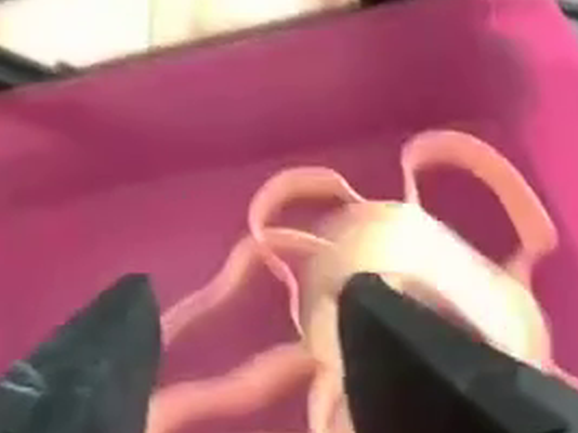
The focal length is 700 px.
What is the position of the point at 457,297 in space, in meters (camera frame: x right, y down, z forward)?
(0.056, 0.028, 0.252)

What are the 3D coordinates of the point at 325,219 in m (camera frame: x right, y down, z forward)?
(0.014, 0.001, 0.305)

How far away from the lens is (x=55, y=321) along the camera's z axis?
0.298 metres

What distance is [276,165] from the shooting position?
1.083ft

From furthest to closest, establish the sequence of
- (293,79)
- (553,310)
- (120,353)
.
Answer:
(293,79) → (553,310) → (120,353)

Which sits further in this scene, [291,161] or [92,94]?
[291,161]

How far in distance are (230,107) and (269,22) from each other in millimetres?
105

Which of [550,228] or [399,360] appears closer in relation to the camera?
[399,360]

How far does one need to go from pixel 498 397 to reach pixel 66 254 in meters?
0.274

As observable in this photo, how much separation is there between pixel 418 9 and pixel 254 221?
10.8cm

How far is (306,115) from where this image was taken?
0.317 metres

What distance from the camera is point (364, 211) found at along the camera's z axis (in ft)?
0.959

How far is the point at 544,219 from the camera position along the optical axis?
28.6 cm

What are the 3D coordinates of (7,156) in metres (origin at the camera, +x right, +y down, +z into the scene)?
(-0.126, -0.027, 0.302)

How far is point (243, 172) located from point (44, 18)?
204 millimetres

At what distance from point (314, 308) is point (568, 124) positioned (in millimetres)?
113

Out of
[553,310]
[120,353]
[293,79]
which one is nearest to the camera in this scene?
[120,353]

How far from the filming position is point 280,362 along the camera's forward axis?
0.877ft

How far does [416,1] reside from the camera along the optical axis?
0.282 m

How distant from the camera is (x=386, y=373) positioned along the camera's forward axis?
3.54 inches

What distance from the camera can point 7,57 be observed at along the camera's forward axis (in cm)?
29.7

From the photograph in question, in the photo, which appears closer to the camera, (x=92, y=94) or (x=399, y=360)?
(x=399, y=360)

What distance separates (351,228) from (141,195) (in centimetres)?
10.5
